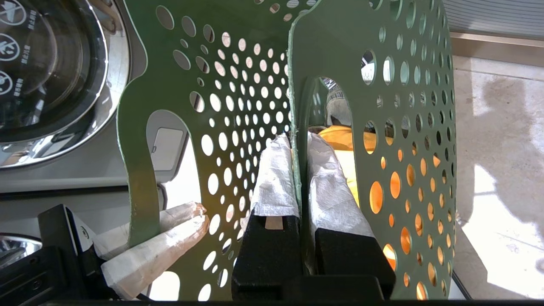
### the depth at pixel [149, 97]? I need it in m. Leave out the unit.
0.18

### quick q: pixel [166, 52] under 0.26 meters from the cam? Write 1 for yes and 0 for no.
1

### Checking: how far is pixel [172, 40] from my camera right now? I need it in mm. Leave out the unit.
197

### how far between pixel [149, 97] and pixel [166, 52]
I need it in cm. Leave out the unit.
4

